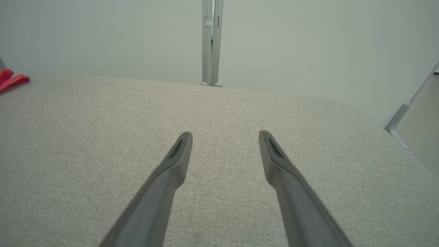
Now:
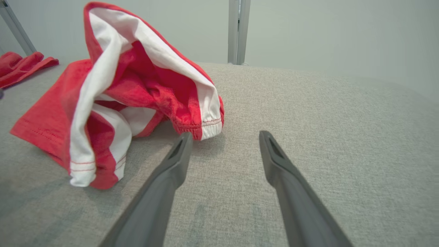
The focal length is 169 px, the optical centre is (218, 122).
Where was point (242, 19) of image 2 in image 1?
[215, 40]
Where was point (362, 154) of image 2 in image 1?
[302, 165]
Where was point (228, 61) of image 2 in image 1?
[202, 80]
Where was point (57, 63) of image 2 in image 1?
[27, 80]
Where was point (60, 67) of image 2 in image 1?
[31, 84]
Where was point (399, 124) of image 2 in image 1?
[337, 139]
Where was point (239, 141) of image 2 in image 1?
[200, 156]
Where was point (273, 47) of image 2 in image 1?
[243, 68]
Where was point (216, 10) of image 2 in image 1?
[190, 33]
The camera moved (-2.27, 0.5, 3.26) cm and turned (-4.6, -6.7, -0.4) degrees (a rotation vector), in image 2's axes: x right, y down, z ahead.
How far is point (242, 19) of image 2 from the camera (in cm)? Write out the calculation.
Match in image 1: (215, 40)
Lens distortion: small
Without the rotation = (215, 40) rotated by (4.6, 6.7, 0.4) degrees = (236, 22)
Disparity in x = 236 − 242 = -6 px, too small to triangulate
Estimated depth ≈ 60.9 cm
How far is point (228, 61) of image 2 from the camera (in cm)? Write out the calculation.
Match in image 1: (202, 80)
Lens distortion: small
Without the rotation = (202, 80) rotated by (4.6, 6.7, 0.4) degrees = (222, 65)
Disparity in x = 222 − 228 = -6 px, too small to triangulate
Estimated depth ≈ 70.9 cm
